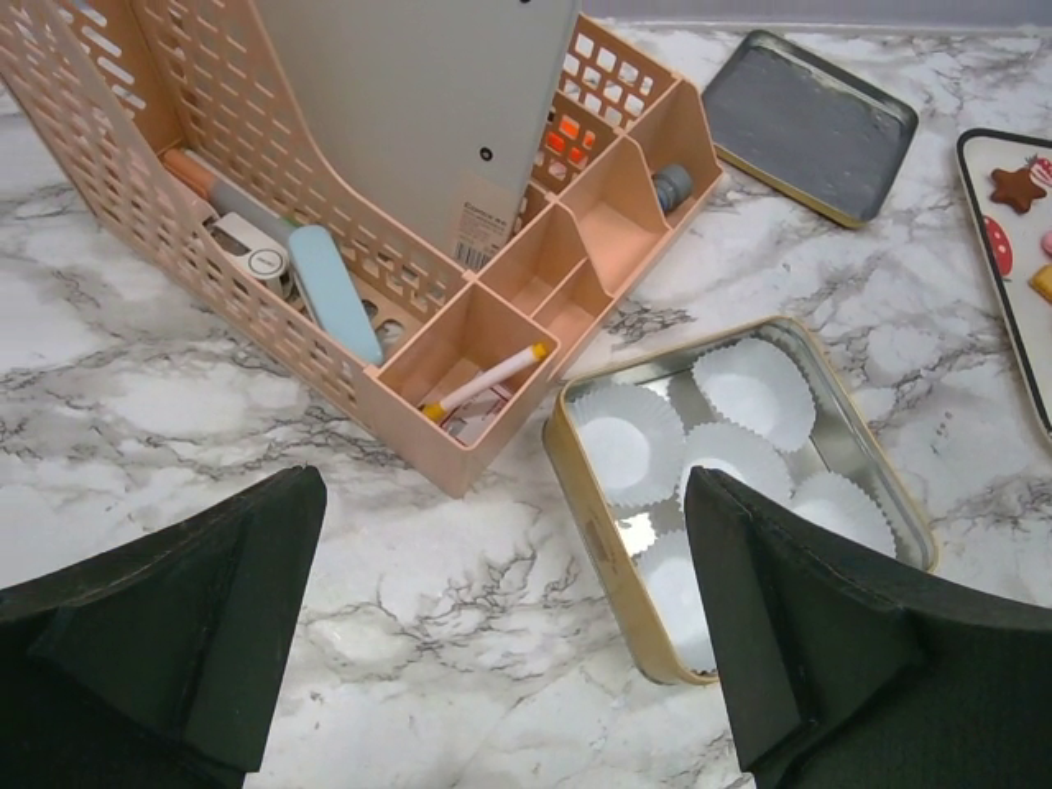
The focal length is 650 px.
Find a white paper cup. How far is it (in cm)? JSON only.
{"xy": [747, 378], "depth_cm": 45.6}
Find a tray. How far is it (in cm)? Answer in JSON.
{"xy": [798, 122], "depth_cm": 59.8}
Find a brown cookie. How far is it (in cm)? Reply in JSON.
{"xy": [1016, 189], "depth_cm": 59.0}
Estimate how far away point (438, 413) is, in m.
0.384
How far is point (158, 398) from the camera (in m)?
0.393
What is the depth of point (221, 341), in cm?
41.5
